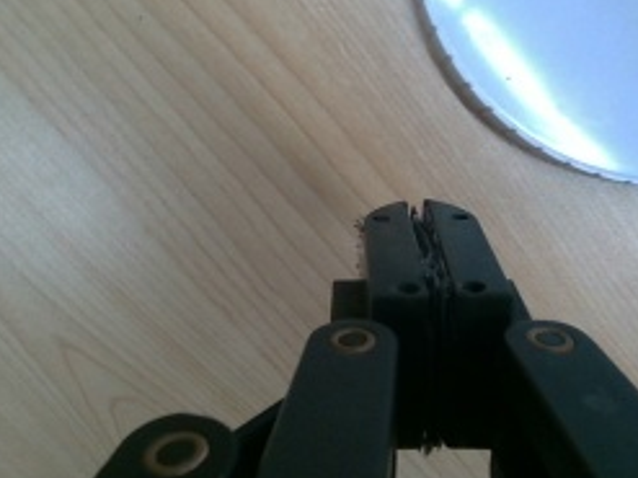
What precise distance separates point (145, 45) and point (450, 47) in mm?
102

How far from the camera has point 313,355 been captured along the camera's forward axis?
0.231ft

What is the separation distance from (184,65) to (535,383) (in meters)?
0.166

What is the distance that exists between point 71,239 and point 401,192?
120 millimetres

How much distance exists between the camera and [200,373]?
0.215 m

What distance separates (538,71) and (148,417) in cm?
18.6

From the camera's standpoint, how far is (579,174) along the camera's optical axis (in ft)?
0.592

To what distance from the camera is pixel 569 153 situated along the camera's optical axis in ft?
0.554

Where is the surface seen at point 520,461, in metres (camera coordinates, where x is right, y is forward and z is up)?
(0.026, 0.070, -0.028)

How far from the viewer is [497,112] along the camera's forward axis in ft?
0.555

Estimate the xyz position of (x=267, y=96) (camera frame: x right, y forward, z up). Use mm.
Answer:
(-17, 191, 48)

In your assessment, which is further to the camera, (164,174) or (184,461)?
(164,174)

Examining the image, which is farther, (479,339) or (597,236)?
(597,236)

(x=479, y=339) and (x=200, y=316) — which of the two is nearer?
(x=479, y=339)

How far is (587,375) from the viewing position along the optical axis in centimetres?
6.3

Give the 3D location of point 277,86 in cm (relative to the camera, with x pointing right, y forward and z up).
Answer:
(-1.3, 18.9, 5.2)

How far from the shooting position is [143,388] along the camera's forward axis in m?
0.219

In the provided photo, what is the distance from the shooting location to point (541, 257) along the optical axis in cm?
18.8

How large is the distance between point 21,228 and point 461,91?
0.538 feet

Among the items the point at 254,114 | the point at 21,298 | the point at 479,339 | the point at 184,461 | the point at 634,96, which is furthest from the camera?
the point at 21,298

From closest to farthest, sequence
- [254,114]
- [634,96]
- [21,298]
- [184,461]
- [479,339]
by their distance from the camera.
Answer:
[184,461] < [479,339] < [634,96] < [254,114] < [21,298]

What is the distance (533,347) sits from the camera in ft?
0.227

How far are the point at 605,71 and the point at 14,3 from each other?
0.647 ft
